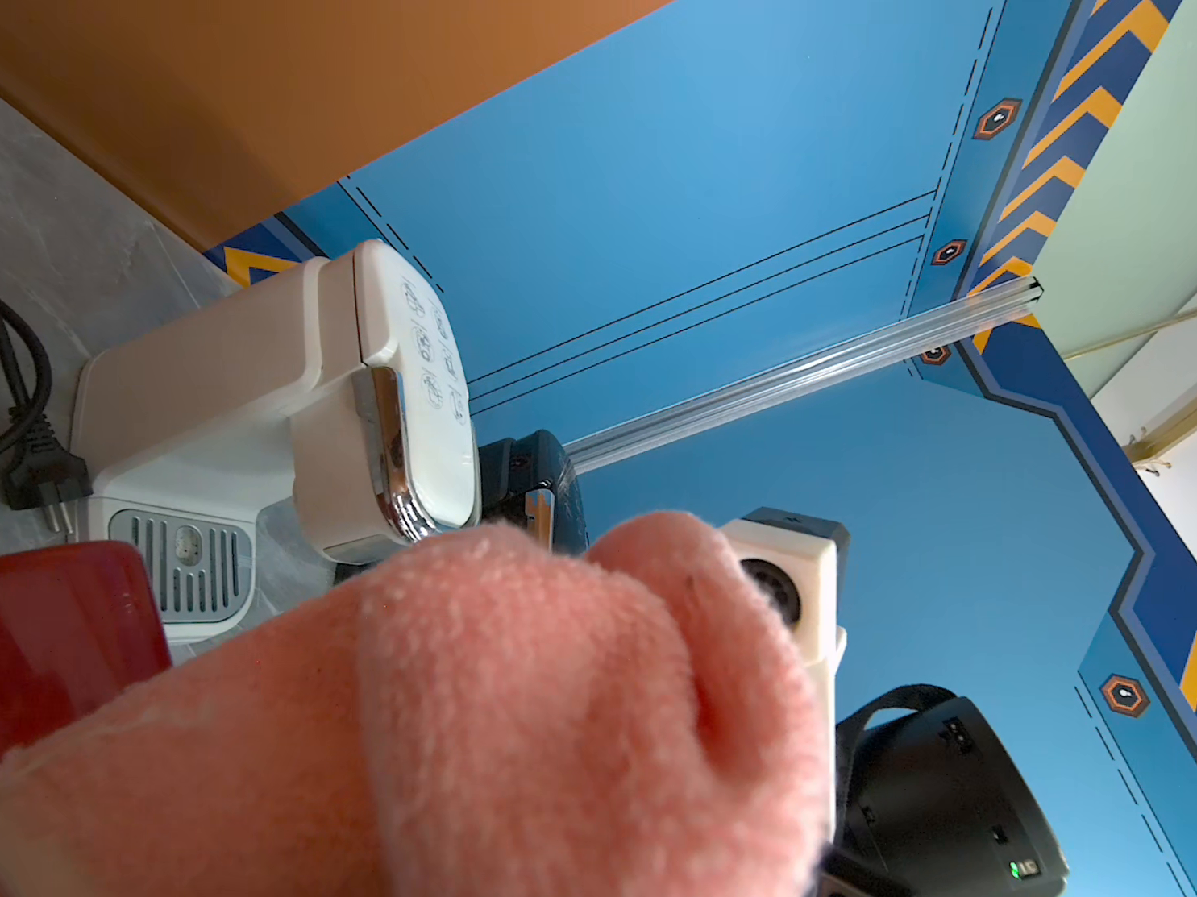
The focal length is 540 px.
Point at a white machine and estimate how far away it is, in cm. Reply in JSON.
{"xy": [300, 392], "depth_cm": 31.7}
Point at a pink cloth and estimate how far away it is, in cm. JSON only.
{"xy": [574, 826], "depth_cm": 5.2}
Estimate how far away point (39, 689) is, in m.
0.152
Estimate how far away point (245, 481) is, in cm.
39.2
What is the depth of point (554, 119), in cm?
49.7
